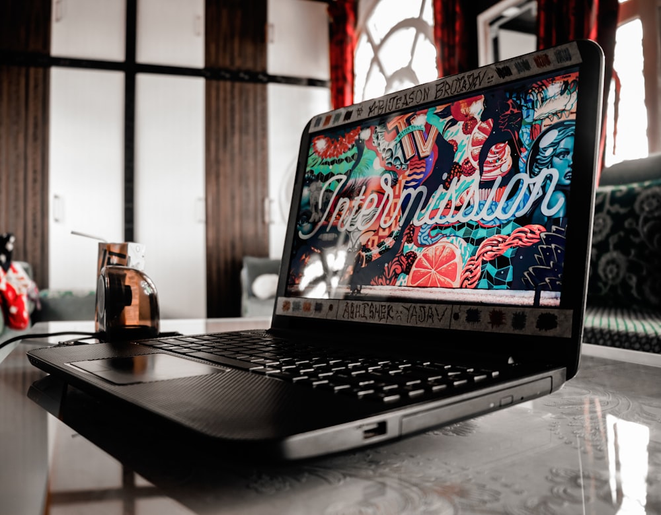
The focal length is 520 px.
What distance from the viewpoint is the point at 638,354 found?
1.97 feet

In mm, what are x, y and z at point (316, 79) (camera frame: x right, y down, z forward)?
(-112, -1471, 4328)

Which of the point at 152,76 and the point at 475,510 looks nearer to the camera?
the point at 475,510

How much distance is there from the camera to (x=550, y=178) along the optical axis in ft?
1.42

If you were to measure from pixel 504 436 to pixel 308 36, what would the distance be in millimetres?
4447

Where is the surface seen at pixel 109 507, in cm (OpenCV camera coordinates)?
(-9, 10, 22)

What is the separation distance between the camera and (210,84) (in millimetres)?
4059

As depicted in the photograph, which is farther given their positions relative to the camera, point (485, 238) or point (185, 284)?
point (185, 284)

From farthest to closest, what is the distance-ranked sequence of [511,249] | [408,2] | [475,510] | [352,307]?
[408,2]
[352,307]
[511,249]
[475,510]

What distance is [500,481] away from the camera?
250mm

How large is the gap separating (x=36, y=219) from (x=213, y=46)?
185cm

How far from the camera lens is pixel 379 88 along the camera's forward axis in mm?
3854

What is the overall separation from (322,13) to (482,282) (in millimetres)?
4433

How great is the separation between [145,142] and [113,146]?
230 mm

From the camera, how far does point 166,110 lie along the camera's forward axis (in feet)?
13.0

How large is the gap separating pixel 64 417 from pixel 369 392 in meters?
0.22

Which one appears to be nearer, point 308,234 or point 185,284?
point 308,234

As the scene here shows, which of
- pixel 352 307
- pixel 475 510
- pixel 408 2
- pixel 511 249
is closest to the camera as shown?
pixel 475 510

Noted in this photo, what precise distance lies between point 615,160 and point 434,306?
212 centimetres

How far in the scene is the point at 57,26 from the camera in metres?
3.75

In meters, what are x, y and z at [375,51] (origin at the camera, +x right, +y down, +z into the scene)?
(0.33, -1.54, 3.89)

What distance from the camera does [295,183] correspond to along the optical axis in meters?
0.69

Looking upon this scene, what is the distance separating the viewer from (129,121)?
389 cm
